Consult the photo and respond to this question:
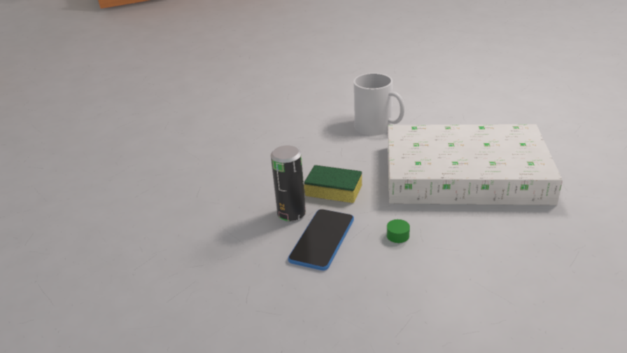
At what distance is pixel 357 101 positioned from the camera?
1.26 meters

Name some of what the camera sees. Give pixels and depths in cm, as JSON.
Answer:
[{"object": "can", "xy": [288, 183], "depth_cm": 98.7}, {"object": "phone", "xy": [321, 239], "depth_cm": 97.9}, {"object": "mug", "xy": [374, 104], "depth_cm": 123.9}, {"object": "sponge", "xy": [333, 183], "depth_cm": 107.3}]

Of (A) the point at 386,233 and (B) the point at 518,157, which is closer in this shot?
(A) the point at 386,233

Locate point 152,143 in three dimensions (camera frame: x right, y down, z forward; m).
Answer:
(-0.368, -0.076, 1.311)

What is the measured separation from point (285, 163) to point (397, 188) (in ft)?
0.72

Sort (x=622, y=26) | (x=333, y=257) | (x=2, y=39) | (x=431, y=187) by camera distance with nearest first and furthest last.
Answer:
1. (x=333, y=257)
2. (x=431, y=187)
3. (x=622, y=26)
4. (x=2, y=39)

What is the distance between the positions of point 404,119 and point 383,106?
110 millimetres

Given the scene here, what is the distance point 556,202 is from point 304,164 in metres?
0.49

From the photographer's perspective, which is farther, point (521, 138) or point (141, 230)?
point (521, 138)

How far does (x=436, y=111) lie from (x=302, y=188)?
0.50m

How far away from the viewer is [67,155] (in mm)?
1288

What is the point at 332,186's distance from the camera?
106.8 cm

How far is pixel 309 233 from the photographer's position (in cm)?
99.5

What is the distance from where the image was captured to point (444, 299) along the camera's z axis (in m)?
0.86

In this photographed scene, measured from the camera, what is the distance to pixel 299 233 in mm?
1010

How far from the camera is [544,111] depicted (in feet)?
4.37

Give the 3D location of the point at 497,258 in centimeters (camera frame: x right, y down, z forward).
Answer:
(29.8, 13.2, 92.9)

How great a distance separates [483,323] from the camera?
817 millimetres
